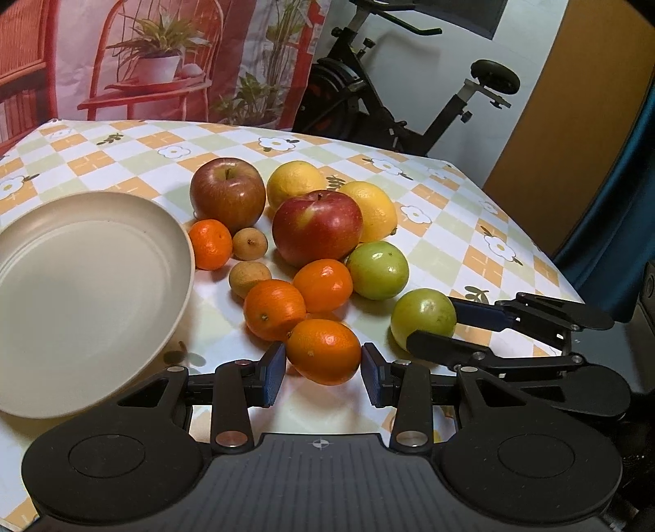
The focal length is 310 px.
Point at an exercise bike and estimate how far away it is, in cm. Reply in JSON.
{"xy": [339, 82], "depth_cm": 115.6}
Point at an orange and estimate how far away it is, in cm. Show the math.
Location: (324, 350)
Opposite edges: (310, 379), (338, 322)
Span in pixels = sqrt((338 - 310)^2 + (379 - 322)^2) = 64 px
Physical span ≈ 3.2 cm
Depth = focal length * physical span / span in pixels = 310 * 3.2 / 64 = 15.5 cm
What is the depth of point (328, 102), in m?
1.23
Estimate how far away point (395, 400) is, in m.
0.10
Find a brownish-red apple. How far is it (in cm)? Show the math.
Location: (319, 224)
Opposite edges: (272, 236), (362, 217)
Span in pixels = sqrt((362 - 272)^2 + (236 - 217)^2) = 92 px
Physical span ≈ 6.8 cm
Depth = focal length * physical span / span in pixels = 310 * 6.8 / 92 = 22.9 cm
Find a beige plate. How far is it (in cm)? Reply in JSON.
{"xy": [96, 270], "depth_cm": 18.0}
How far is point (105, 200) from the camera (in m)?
0.21
